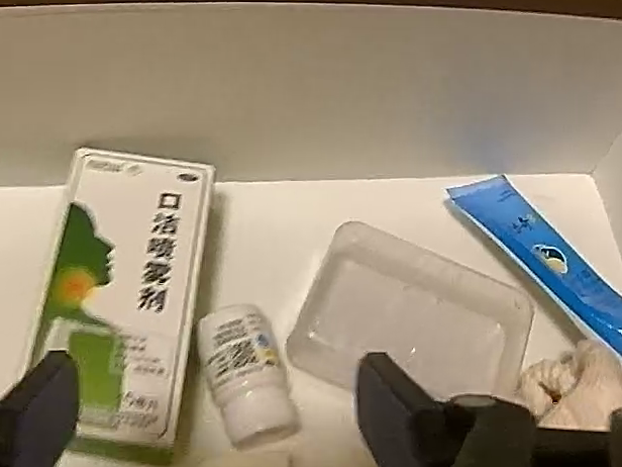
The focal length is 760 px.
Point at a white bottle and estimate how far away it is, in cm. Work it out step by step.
Location: (240, 356)
Edge pixels: (225, 307), (264, 440)
Size in pixels = √((264 - 225)² + (440 - 307)²) = 139 px
True size ≈ 4.9 cm
Distance from the camera = focal length · true size / size in pixels = 760 · 4.9 / 139 = 26.8 cm
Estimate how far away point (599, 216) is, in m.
0.33
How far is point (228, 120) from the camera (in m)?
0.29
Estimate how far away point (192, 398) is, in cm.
27.3
